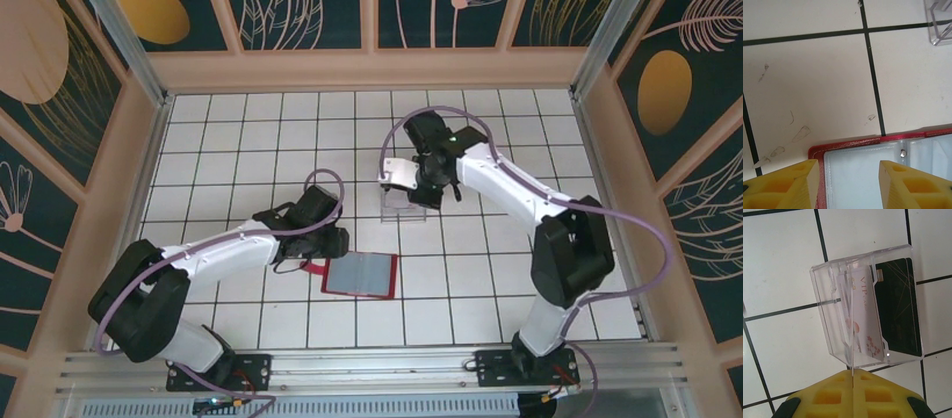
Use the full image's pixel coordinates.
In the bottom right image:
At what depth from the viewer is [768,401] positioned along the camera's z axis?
20.3 cm

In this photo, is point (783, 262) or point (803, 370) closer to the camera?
point (783, 262)

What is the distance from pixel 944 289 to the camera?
22.0 cm

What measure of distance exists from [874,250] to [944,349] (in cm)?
16.6

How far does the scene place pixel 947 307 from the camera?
0.226 m

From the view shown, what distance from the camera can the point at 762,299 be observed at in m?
0.182

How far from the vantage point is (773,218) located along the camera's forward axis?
0.171m

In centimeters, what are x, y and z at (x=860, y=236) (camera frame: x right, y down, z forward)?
(1.4, -8.4, 18.9)

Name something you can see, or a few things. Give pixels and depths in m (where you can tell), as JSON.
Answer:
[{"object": "black card", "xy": [901, 308], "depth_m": 0.152}, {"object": "clear box", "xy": [827, 322]}, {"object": "pale card", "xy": [865, 313], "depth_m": 0.164}]

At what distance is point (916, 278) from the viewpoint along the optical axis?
21.0cm

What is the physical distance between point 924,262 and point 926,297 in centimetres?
4.3

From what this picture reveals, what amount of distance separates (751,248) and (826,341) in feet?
0.410

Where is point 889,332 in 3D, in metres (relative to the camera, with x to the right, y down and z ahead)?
(0.041, 0.018, 0.167)

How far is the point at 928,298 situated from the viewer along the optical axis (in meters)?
0.218

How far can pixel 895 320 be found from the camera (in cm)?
15.9

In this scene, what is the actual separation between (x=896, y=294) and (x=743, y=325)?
0.160 metres

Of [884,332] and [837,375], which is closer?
[837,375]

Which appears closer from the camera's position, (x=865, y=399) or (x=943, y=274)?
(x=865, y=399)
